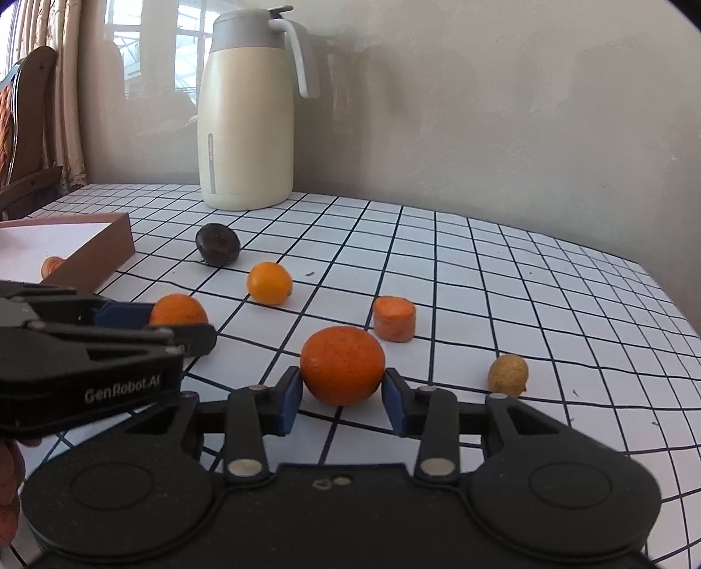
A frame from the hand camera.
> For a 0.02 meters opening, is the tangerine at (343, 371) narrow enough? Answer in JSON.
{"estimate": false}
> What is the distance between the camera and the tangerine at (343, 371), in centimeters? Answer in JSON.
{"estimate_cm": 13.3}
